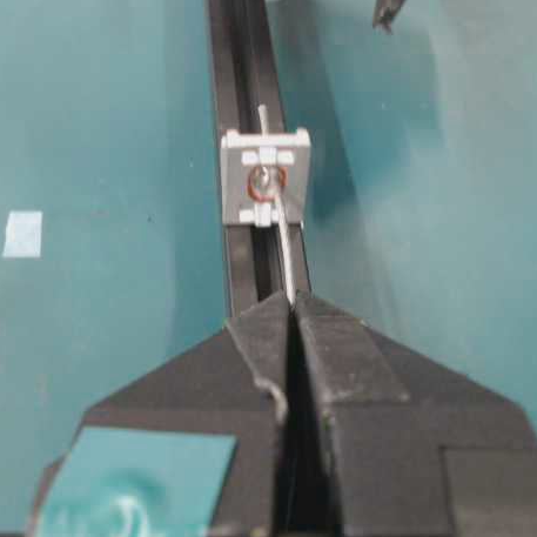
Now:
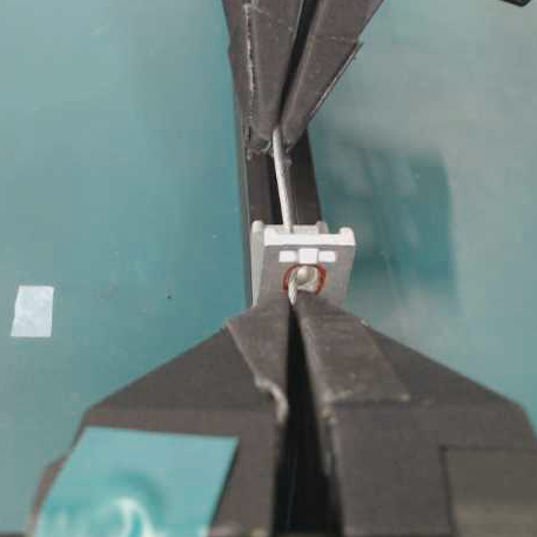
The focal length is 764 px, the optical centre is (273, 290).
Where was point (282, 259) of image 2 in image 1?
[244, 160]
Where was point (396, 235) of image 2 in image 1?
[362, 161]
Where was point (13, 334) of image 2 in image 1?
[4, 254]
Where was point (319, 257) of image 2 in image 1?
[277, 158]
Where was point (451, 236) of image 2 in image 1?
[414, 160]
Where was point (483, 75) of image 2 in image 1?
[446, 14]
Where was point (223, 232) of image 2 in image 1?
[199, 160]
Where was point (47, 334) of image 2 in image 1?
[37, 254]
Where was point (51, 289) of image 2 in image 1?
[39, 214]
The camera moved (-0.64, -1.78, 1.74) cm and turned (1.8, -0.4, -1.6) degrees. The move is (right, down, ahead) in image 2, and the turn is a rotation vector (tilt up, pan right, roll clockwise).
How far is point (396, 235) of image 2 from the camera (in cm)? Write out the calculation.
Same point in image 1: (362, 161)
Lens distortion: small
Without the rotation = (362, 161) rotated by (-1.8, 0.4, 1.6) degrees = (370, 188)
Disparity in y = 188 - 235 = -47 px
Pixels from centre = 188 - 290 = -102 px
Depth = (focal length · move down - pixels from centre · move ahead) / disparity = (764 · (-1.78) - (-102) · 1.74) / (-47) = (-1359.92 - (-177.48)) / (-47) = -1182.44 / (-47) = 25.2 cm
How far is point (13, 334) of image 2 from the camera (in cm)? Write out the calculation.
Same point in image 1: (4, 254)
Lens distortion: small
Without the rotation = (4, 254) rotated by (-1.8, 0.4, 1.6) degrees = (11, 271)
Disparity in y = 271 - 334 = -63 px
Pixels from centre = 271 - 290 = -19 px
Depth = (focal length · move down - pixels from centre · move ahead) / disparity = (764 · (-1.78) - (-19) · 1.74) / (-63) = (-1359.92 - (-33.06)) / (-63) = -1326.86 / (-63) = 21.1 cm
